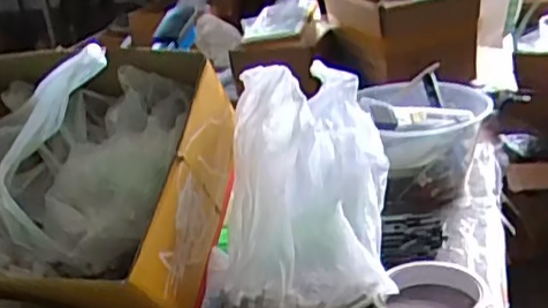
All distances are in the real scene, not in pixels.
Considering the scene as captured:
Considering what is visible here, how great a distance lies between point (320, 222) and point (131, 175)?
0.575 feet

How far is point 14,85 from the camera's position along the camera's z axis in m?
0.588

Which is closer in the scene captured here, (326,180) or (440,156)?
(326,180)

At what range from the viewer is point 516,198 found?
1.585m

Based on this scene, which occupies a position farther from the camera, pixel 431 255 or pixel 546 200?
pixel 546 200

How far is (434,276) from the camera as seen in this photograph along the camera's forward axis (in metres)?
0.553

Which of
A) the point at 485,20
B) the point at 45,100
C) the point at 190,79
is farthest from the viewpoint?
the point at 485,20

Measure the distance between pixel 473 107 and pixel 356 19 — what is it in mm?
941

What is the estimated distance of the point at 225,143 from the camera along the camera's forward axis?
567 millimetres

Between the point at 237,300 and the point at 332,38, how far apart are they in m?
1.360

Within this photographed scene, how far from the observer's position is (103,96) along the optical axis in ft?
1.869

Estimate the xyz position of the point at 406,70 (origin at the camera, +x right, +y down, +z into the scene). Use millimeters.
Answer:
(332, -207, 1679)

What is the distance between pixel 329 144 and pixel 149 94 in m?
0.161

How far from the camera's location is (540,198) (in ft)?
5.222

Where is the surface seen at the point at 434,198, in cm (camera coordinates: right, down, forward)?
(16.3, 4.6, 67.8)

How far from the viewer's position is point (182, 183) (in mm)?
490

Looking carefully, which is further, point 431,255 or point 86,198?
point 431,255

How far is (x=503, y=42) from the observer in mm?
2055

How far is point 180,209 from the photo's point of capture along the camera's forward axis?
492mm

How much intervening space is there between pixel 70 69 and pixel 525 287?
1.367 m

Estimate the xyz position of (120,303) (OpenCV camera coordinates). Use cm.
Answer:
(-11.1, 10.8, 47.8)

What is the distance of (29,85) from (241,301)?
0.266m

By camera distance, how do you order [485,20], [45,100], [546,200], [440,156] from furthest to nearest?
[485,20]
[546,200]
[440,156]
[45,100]
